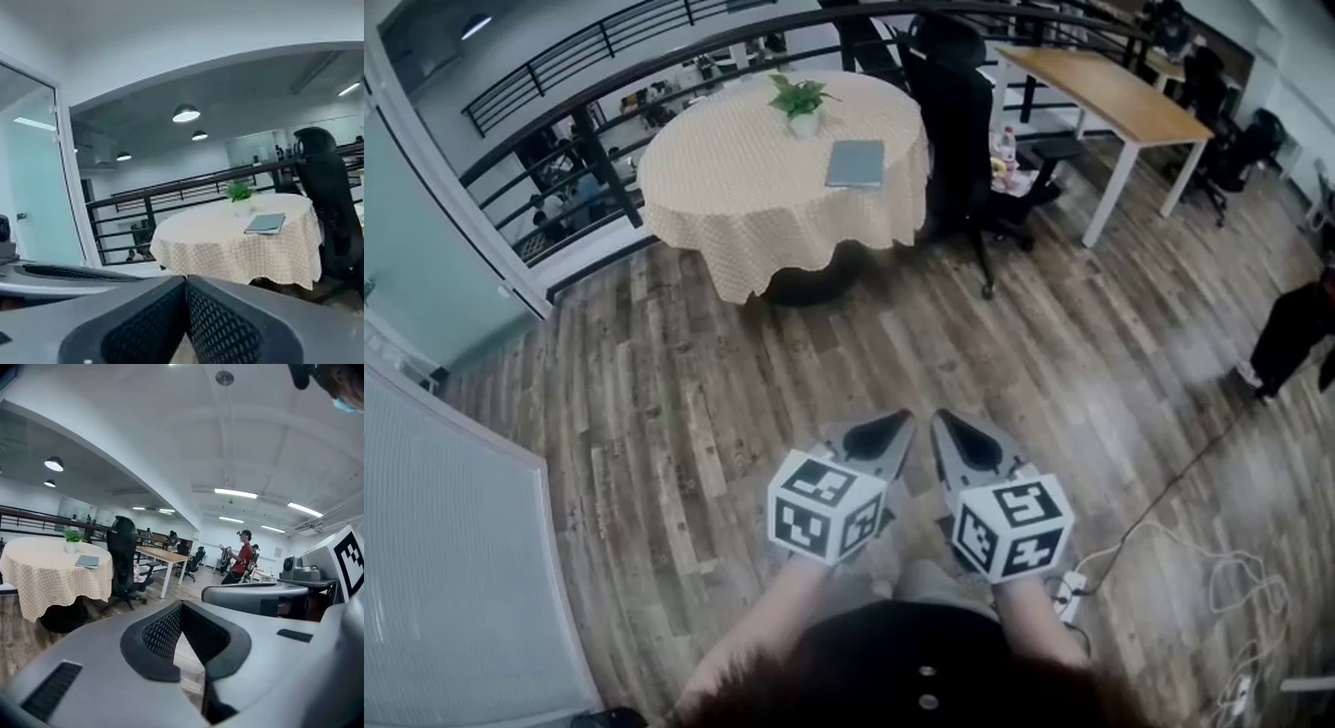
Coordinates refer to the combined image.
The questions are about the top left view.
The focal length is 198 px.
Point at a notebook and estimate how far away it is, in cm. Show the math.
Location: (265, 224)
Edges: (249, 223), (283, 223)
Span in pixels = 283 - 249 = 34 px
Real span ≈ 14.8 cm
Distance from the camera = focal length × real span / span in pixels = 198 × 14.8 / 34 = 86.2 cm
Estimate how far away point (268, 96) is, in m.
4.808
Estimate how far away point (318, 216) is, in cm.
98.3
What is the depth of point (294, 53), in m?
1.839
